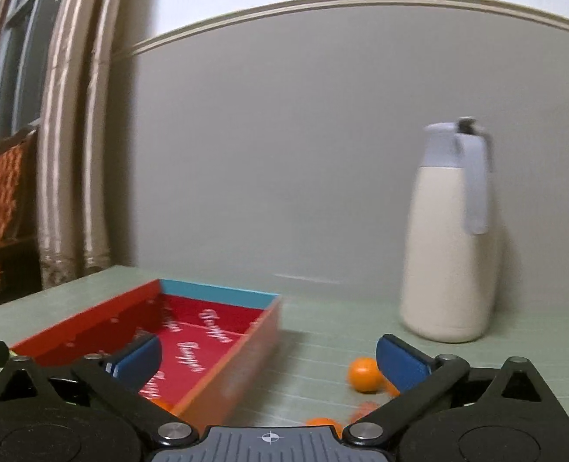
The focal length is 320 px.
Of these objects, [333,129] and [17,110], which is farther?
[17,110]

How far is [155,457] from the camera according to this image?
0.145ft

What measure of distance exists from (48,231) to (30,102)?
41.31 inches

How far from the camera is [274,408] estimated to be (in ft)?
0.80

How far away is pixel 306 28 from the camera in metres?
0.53

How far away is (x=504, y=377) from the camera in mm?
67

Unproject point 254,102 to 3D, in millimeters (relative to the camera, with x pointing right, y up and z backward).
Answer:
(-54, 242, -581)

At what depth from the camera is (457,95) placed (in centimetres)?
45.5

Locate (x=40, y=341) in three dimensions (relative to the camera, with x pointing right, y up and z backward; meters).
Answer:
(-0.213, -0.092, -0.215)

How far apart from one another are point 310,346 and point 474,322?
20.7 cm

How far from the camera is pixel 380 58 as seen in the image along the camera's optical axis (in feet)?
1.62

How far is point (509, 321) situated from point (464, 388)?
0.45 metres

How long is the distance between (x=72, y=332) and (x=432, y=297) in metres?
0.40

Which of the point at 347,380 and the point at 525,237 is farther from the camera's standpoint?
the point at 525,237

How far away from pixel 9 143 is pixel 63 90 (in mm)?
487

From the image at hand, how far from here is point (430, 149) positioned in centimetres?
36.7

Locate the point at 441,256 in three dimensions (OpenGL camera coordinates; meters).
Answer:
(0.182, -0.027, -0.348)

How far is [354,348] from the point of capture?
356 millimetres

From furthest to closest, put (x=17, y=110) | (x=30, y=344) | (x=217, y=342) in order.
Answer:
1. (x=17, y=110)
2. (x=217, y=342)
3. (x=30, y=344)

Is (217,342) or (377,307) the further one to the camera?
(377,307)

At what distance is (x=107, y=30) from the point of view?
0.60 metres

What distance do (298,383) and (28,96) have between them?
1.69 m

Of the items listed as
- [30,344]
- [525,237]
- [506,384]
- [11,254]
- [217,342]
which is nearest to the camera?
[506,384]
